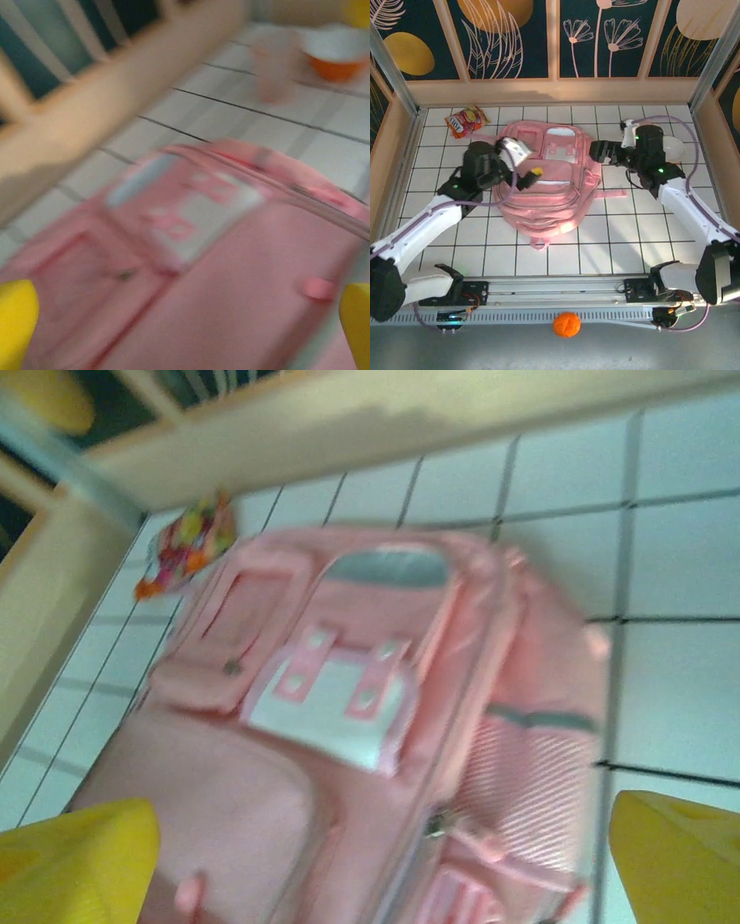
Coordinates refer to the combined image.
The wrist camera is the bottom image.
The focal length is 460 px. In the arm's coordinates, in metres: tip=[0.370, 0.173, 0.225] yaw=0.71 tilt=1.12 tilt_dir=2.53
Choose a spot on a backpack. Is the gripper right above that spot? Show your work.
Backpack: at (347, 716)
Where the gripper would land: (543, 899)
Offset right in the image ~ -0.081 m
Offset up in the image ~ 0.095 m
Image right, in the arm's axes = (cos(yaw), sin(yaw)) = (cos(0.71), sin(0.71)) = (0.758, 0.652)
Image up, in the arm's axes = (-sin(yaw), cos(yaw)) = (-0.652, 0.758)
Move = offset right * image right + offset up * image up = -0.081 * (0.758, 0.652) + 0.095 * (-0.652, 0.758) = (-0.123, 0.019) m
New position = tip + move = (0.370, 0.173) + (-0.123, 0.019) = (0.247, 0.192) m
Distance to move = sqrt((-0.123)**2 + 0.019**2) = 0.124 m
Lined up (within 0.02 m)? 0.124 >= 0.02, so no
